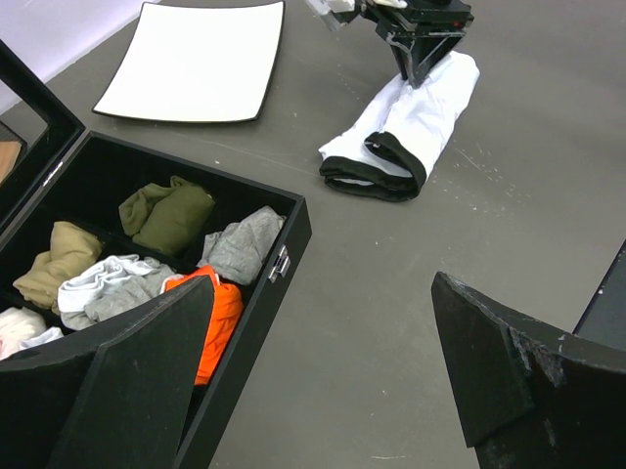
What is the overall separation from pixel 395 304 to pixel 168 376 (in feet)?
0.93

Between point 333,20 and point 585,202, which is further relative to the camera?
point 585,202

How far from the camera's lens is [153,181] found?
15.74 inches

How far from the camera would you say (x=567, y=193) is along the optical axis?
0.40 meters

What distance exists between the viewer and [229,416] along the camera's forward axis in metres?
0.33

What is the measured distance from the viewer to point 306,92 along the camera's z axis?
1.599 feet

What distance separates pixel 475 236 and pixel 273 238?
0.20 m

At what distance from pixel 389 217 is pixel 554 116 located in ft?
0.78

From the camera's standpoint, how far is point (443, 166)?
1.395ft

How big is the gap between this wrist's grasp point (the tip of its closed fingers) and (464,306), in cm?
5.5

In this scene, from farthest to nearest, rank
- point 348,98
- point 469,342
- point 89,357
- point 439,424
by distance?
point 348,98 → point 439,424 → point 469,342 → point 89,357

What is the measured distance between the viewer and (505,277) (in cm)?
36.8

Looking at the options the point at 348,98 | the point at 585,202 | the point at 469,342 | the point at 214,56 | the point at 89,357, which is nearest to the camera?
the point at 89,357

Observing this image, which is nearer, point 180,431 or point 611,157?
point 180,431

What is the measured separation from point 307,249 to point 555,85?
366 mm

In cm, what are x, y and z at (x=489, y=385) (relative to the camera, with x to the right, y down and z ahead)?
(4.4, 3.9, 9.7)

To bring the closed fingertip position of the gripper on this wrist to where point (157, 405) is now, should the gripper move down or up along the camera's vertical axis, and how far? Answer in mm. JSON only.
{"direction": "down", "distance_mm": 26}

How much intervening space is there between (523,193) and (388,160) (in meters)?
0.15

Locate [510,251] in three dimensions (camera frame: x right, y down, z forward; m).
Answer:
(0.191, 0.016, 0.378)

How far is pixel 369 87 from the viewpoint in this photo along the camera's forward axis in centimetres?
48.3

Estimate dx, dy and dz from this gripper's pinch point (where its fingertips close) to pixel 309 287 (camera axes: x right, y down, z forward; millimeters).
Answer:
(-9, 33, 229)

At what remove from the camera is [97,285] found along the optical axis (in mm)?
325

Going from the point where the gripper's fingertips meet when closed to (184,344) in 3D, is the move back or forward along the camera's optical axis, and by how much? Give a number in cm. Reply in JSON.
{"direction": "back", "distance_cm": 3.0}

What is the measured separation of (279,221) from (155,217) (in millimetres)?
120

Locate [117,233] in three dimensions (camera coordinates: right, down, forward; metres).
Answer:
(-0.198, -0.002, 0.376)

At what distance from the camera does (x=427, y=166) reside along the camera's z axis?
40.0 cm

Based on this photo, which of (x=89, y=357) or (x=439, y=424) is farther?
(x=439, y=424)
